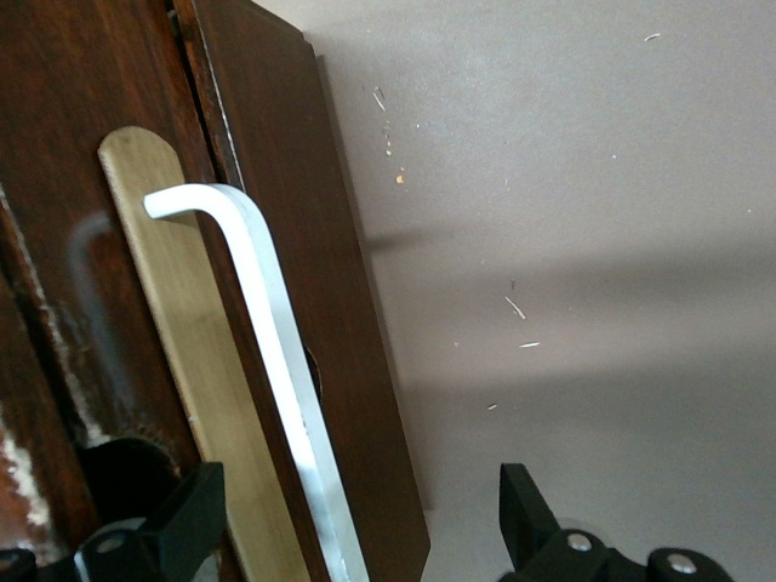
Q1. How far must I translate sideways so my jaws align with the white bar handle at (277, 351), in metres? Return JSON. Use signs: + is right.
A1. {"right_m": -0.022}

